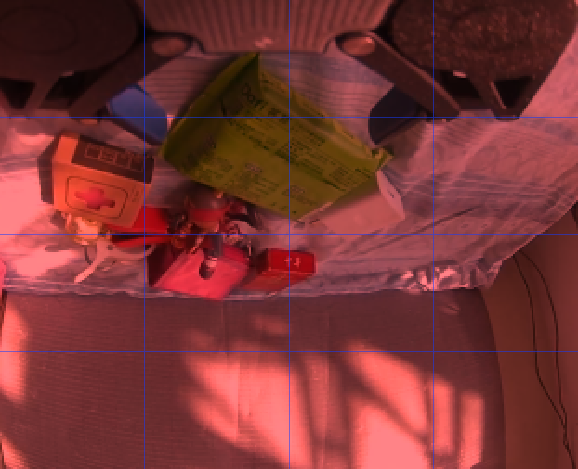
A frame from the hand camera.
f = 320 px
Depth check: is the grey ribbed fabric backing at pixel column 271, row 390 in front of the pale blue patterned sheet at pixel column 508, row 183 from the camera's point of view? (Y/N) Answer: N
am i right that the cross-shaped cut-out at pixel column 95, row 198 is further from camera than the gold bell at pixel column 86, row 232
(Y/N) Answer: N
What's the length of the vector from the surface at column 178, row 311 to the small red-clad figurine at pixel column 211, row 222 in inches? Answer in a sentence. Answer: I get 8.7 in.
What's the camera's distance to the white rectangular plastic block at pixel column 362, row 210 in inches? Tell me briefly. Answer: Estimated at 9.0 in.
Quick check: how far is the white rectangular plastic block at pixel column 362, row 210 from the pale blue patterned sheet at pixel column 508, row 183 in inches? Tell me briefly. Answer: Straight line: 6.6 in.
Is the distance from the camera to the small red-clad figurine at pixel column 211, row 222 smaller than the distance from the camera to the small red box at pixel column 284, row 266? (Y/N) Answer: Y
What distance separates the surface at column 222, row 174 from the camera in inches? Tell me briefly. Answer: Depth: 7.0 in.
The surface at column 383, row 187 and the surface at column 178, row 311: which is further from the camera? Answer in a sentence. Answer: The surface at column 178, row 311, it's more distant.
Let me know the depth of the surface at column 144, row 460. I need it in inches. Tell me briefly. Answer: Estimated at 11.8 in.
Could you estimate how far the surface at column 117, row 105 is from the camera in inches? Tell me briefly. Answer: 3.7 in or so.
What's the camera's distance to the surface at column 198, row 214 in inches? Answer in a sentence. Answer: The depth is 8.7 in.
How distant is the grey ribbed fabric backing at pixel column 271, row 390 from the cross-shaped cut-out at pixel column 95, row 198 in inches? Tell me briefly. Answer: Best guess: 12.3 in.
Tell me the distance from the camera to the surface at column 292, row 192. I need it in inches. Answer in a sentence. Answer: I'd say 7.9 in.
